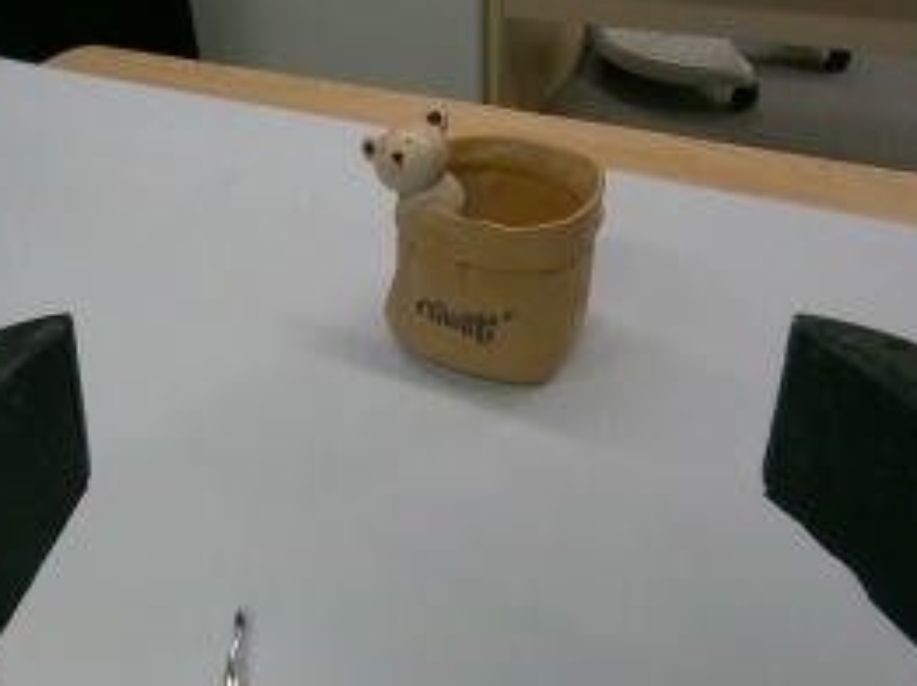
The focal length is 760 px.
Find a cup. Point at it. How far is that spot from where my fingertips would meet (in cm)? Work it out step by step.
Where the fingertips would meet: pixel (415, 341), depth ≈ 11.2 cm
Cup: pixel (491, 260), depth ≈ 26.8 cm
Ahead = object depth - fingertip depth = 26.8 - 11.2 = 15.6 cm
Right of the fingertips ≈ 3.9 cm
Down from the fingertips ≈ -1.9 cm
Distance = √(ahead² + right² + down²) = √(15.6² + 3.9² + (-1.9)²) = 16.2 cm
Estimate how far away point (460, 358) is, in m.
0.30
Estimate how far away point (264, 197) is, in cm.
44.5
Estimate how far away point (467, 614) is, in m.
0.23
